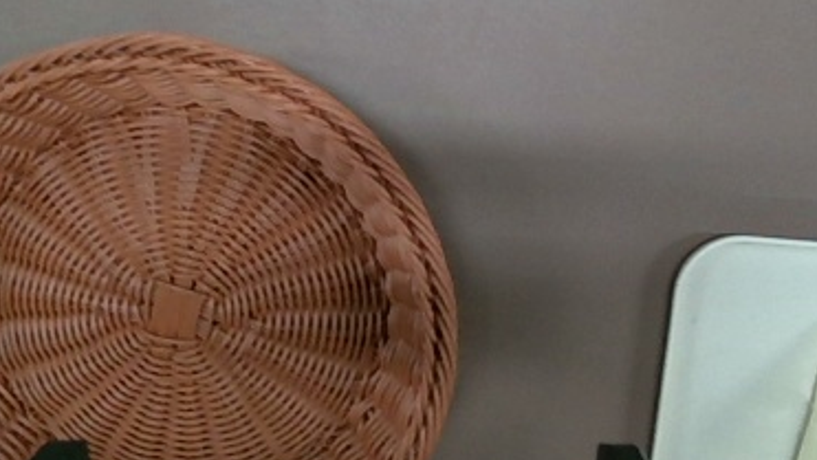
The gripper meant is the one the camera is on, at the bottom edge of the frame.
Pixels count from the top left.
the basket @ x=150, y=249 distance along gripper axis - 11.5 inches.
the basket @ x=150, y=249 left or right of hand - Left.
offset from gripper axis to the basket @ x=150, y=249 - 5.0 inches to the left; 1.2 inches down.
